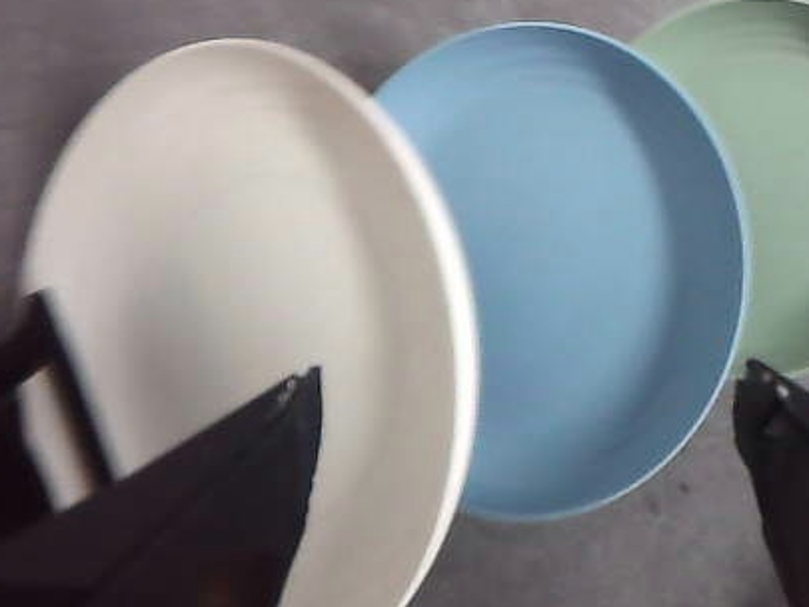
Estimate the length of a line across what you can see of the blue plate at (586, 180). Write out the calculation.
True span ≈ 19.1 cm
Opposite edges: (532, 24), (630, 488)
Apparent span = √((630 − 532)² + (488 − 24)²) = 474 px
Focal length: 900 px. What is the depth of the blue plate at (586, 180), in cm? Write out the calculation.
Distance = focal length × true span ÷ apparent span = 900 × 19.1 ÷ 474 = 36.3 cm
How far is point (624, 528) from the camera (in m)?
0.448
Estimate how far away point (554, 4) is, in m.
0.660
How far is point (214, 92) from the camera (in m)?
0.315
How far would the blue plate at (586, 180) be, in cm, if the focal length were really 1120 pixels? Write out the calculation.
Distance = focal length × true span ÷ apparent span = 1120 × 19.1 ÷ 474 = 45.1 cm
